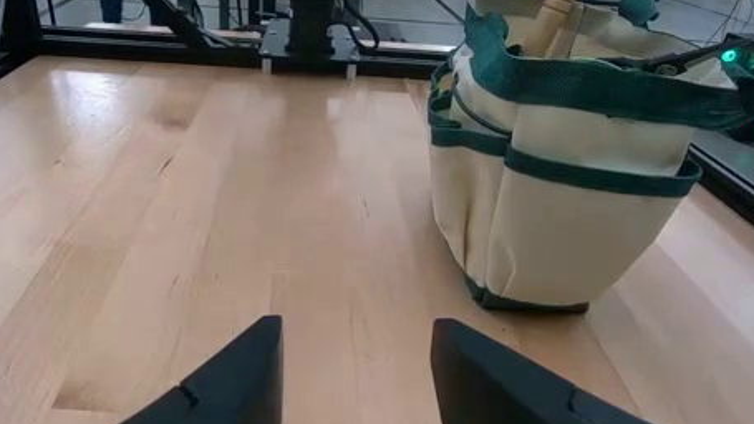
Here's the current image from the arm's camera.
Align with the bag at pixel column 565, row 153: left or right?
Answer:
right
how far till the fingertips are even with the bag at pixel column 565, row 153
Measure in m.
Answer:
about 0.155 m
camera image wise should i go up or down to be aiming at the bag at pixel column 565, row 153
Answer:
up
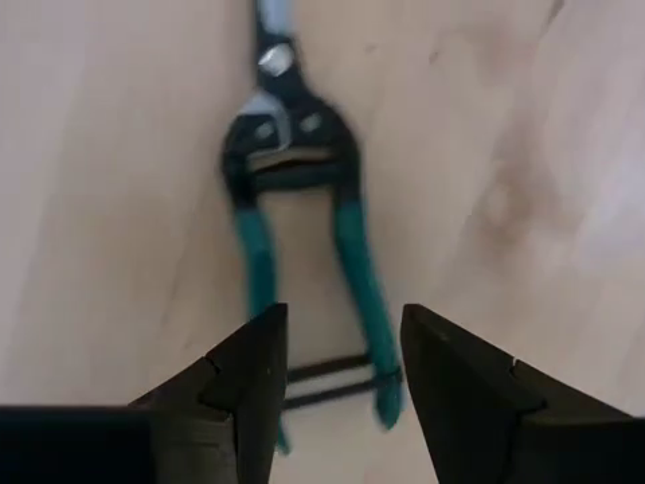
how far till the fingertips are even with the shears at pixel column 350, row 239
Measure in m.
Answer:
about 0.053 m
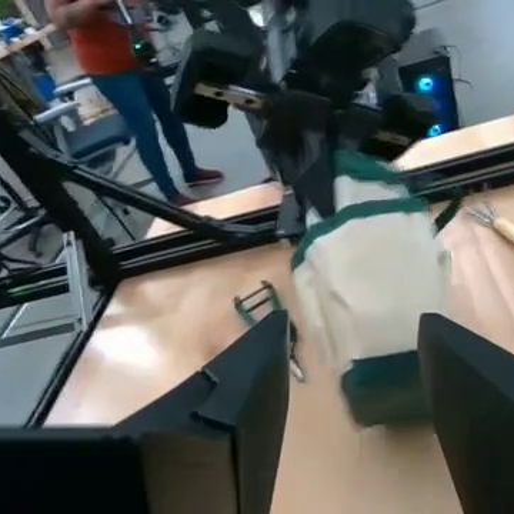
how far till the fingertips are even with the bag at pixel column 369, row 271
Measure in m.
Answer:
about 0.154 m
